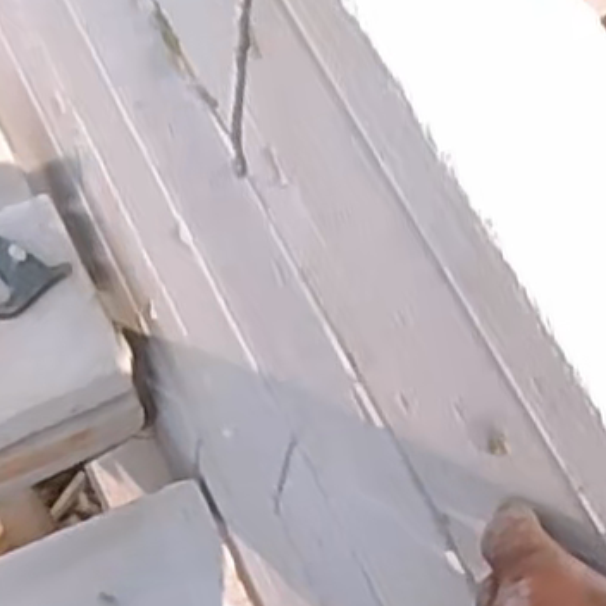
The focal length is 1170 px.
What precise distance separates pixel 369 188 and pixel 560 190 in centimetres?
9.3

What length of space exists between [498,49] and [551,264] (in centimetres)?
8.0

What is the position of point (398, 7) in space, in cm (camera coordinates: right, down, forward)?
(3.1, -9.9, 42.0)

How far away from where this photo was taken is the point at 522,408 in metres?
0.42

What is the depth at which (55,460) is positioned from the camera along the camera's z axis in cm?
127.7

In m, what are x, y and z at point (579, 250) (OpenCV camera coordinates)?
(0.087, -0.016, 0.390)

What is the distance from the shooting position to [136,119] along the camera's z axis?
2.730 ft

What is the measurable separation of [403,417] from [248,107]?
0.16 m

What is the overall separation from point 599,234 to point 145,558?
0.95 meters

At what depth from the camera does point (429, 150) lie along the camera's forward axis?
15.95 inches

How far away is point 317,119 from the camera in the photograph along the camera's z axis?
1.615ft

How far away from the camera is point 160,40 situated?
0.67m

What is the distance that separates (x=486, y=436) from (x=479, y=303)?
0.214 ft

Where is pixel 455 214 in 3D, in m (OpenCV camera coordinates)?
(0.050, -0.029, 0.406)

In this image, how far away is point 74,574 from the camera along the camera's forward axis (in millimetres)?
1235

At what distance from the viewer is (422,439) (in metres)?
0.53

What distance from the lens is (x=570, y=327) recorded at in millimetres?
378

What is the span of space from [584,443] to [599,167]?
90mm
